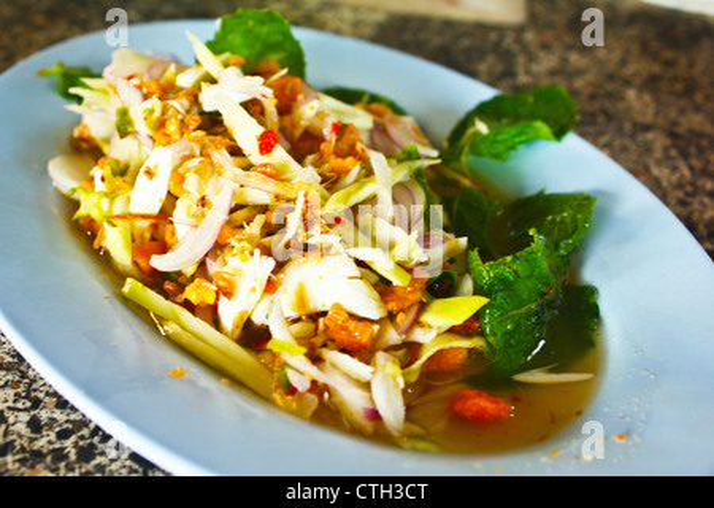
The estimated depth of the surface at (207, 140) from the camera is 13.7 inches.
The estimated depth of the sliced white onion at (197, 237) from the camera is 13.1 inches.
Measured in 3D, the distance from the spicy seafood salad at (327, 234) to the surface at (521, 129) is 4.4 inches.
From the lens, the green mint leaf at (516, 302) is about 13.3 inches away.
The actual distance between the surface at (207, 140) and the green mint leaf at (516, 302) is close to 4.6 inches.
